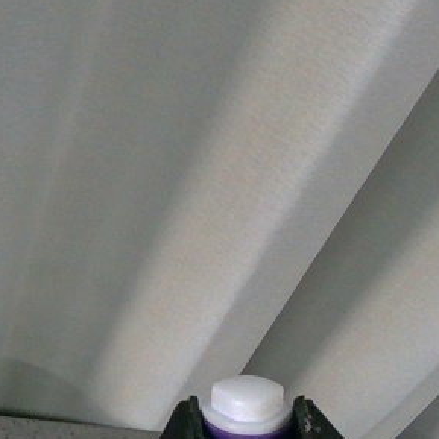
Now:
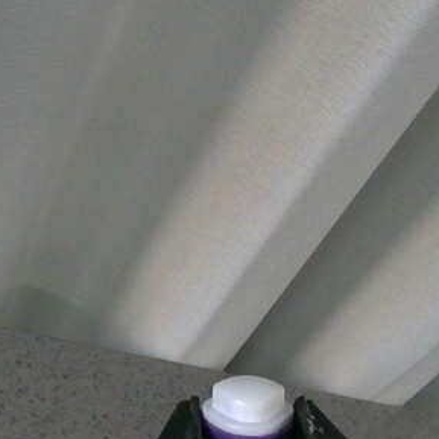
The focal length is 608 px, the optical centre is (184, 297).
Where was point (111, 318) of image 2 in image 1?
[89, 391]
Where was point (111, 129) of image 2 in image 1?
[68, 226]
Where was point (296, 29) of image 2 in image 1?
[229, 132]
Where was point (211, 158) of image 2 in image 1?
[165, 246]
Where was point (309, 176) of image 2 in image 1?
[254, 264]
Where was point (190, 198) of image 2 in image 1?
[150, 282]
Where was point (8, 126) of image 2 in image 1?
out of view
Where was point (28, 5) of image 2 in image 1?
out of view
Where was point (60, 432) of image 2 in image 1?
out of view
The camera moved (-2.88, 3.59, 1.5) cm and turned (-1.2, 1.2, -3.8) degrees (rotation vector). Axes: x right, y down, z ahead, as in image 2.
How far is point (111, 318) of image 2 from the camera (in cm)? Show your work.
Same point in image 1: (89, 391)
Lens distortion: small
With the camera's turn undone = (89, 391) rotated by (1.2, -1.2, 3.8) degrees = (71, 371)
Shift in y = 371 − 318 = 53 px
Pixels from centre = 371 − 297 = 74 px
Depth = (focal length × move down − pixels from centre × move ahead) / shift = (608 × 3.59 − 74 × 1.5) / 53 = (2182.72 − 111) / 53 = 2071.72 / 53 = 39.1 cm
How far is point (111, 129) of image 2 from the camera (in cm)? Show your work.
Same point in image 1: (68, 226)
Lens distortion: small
With the camera's turn undone = (68, 226) rotated by (1.2, -1.2, 3.8) degrees = (60, 205)
Shift in y = 205 − 129 = 76 px
Pixels from centre = 205 − 297 = -92 px
Depth = (focal length × move down − pixels from centre × move ahead) / shift = (608 × 3.59 − (-92) × 1.5) / 76 = (2182.72 − (-138)) / 76 = 2320.72 / 76 = 30.5 cm
